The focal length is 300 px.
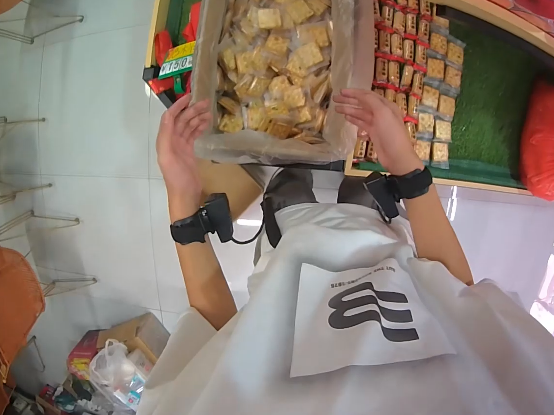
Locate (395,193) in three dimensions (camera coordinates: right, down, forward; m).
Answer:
(0.170, -0.019, 0.404)

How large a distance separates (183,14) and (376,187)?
717mm

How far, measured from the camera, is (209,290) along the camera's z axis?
422 mm

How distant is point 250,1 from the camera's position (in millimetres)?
582

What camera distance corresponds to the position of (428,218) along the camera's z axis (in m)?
0.38

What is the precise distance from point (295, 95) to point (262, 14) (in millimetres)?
216

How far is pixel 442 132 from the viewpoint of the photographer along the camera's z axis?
2.354 ft

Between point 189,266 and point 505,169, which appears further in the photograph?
point 505,169

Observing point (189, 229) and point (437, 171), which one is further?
point (437, 171)

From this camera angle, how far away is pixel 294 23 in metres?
0.60

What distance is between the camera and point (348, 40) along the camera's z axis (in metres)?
0.49

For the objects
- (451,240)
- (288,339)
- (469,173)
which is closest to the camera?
(288,339)

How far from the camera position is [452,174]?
0.75 m

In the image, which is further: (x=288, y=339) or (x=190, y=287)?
(x=190, y=287)

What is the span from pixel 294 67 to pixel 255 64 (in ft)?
0.31

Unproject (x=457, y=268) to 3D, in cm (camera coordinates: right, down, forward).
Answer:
(26.1, 8.8, 36.7)

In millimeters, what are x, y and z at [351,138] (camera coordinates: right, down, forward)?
(145, -134, 557)

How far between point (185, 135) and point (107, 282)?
1.56 metres

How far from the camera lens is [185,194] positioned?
38.9 cm

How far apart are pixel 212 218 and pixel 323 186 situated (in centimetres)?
97.3

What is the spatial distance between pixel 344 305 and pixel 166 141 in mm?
293

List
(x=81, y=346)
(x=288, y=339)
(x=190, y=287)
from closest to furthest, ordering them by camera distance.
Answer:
(x=288, y=339)
(x=190, y=287)
(x=81, y=346)

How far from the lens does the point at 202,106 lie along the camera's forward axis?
411mm
